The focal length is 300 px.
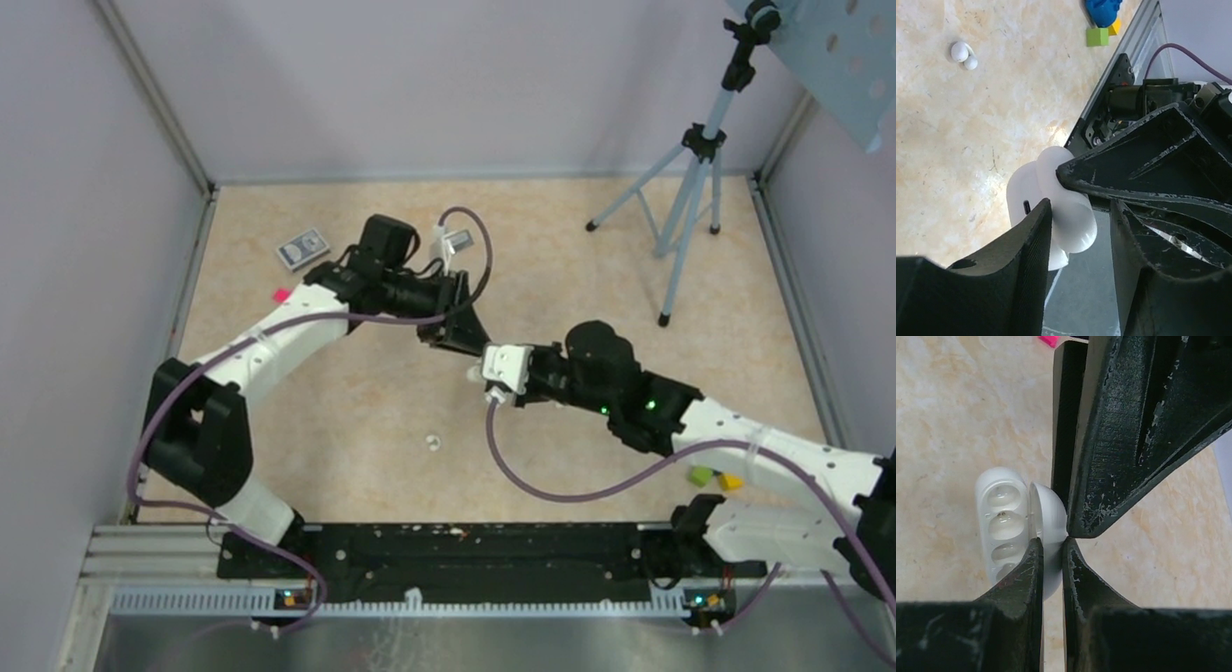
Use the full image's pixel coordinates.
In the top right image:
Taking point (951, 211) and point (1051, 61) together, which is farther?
point (1051, 61)

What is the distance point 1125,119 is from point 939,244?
1.156ft

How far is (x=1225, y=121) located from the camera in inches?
6.47

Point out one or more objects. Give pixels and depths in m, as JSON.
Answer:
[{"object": "case", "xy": [1066, 210], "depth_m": 0.151}]

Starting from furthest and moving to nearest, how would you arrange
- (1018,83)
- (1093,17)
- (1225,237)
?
1. (1093,17)
2. (1018,83)
3. (1225,237)

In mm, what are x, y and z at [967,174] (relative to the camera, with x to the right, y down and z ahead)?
(-102, 6, 325)

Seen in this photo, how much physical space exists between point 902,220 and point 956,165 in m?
0.07

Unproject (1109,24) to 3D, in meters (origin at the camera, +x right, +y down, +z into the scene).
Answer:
(0.070, -0.223, 0.463)

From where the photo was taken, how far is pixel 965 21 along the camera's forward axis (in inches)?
11.78

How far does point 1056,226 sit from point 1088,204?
20 mm

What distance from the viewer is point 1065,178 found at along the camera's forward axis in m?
0.15

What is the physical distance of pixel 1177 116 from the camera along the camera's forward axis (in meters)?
0.17

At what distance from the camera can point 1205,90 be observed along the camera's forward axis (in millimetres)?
165

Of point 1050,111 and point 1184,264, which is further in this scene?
point 1050,111

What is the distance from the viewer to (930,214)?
298 millimetres

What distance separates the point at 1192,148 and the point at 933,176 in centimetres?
23.6

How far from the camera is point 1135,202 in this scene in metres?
0.16

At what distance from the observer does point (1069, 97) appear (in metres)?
0.45
